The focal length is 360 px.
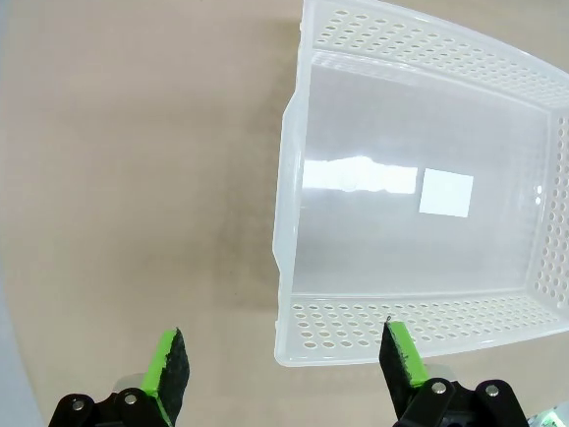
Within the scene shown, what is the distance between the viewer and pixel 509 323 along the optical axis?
24.5 cm

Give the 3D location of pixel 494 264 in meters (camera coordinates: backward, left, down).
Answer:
(-0.292, -0.198, 0.046)

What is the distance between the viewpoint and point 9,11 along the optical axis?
19.4 centimetres

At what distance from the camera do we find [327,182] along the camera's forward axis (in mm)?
257

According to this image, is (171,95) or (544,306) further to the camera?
(544,306)

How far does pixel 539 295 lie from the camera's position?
29.0 cm

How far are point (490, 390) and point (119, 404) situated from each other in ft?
0.362

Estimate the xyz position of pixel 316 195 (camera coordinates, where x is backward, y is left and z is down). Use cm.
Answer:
(-25.8, -2.4, -1.3)

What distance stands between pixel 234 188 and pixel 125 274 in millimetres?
106

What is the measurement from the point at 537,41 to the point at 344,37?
22.1cm

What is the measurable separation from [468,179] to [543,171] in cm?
10.2

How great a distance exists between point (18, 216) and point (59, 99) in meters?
0.099

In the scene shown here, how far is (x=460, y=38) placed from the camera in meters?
0.183

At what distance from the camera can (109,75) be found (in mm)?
221

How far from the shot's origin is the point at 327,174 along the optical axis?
0.256m

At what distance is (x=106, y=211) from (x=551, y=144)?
1.321ft

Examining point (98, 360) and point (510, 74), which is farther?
point (98, 360)

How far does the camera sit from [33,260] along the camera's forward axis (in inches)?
9.30

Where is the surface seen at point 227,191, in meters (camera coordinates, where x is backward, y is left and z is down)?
(-0.249, 0.040, -0.016)

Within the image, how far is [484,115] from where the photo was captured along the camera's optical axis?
264 mm
